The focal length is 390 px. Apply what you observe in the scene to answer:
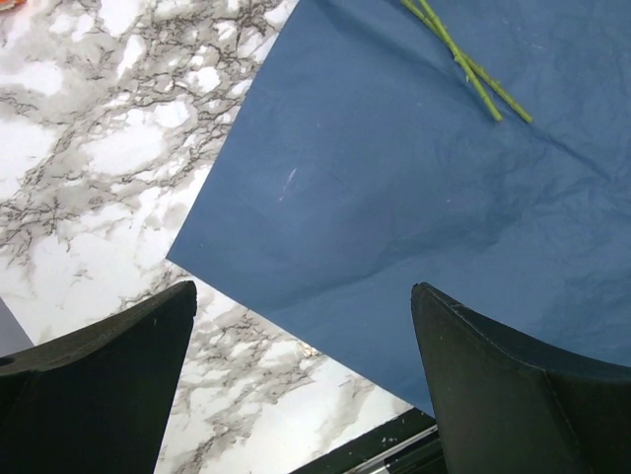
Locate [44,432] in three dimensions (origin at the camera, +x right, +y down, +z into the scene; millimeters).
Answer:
(-49, 34, 68)

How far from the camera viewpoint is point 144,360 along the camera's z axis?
0.349 ft

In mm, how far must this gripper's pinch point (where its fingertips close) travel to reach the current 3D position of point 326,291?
211

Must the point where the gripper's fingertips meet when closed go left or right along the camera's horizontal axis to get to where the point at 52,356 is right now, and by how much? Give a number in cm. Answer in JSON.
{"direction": "left", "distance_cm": 4.8}

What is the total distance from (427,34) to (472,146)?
0.101m

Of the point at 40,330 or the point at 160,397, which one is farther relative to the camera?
the point at 40,330

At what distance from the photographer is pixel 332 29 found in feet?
1.071

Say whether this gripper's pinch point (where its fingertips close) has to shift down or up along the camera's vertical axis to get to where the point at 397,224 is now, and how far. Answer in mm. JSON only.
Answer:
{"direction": "up", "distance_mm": 34}

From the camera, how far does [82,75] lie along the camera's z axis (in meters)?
0.348

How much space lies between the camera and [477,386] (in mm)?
89

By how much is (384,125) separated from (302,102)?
0.074 meters

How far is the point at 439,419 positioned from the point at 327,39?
31.1 centimetres

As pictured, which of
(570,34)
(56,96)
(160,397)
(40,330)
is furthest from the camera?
(40,330)

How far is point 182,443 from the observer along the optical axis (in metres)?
0.389

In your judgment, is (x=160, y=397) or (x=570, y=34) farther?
(x=570, y=34)

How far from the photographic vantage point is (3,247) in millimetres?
374

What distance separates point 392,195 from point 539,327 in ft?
0.591

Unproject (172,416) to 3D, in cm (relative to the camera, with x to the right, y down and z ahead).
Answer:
(-14.7, 17.5, 38.6)

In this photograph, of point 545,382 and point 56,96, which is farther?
point 56,96

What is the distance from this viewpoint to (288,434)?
0.381 metres

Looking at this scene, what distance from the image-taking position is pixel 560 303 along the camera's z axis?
1.133 ft

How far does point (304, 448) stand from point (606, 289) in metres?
0.320

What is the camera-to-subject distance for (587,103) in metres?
0.323

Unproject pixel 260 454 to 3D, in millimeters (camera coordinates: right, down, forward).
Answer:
(-58, 214, 386)

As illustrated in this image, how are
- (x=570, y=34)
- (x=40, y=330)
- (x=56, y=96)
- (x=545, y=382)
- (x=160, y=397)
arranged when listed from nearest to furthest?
1. (x=545, y=382)
2. (x=160, y=397)
3. (x=570, y=34)
4. (x=56, y=96)
5. (x=40, y=330)

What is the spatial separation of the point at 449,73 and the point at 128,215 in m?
0.315

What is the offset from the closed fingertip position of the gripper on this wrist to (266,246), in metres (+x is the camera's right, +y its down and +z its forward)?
(-0.041, -0.015, 0.207)
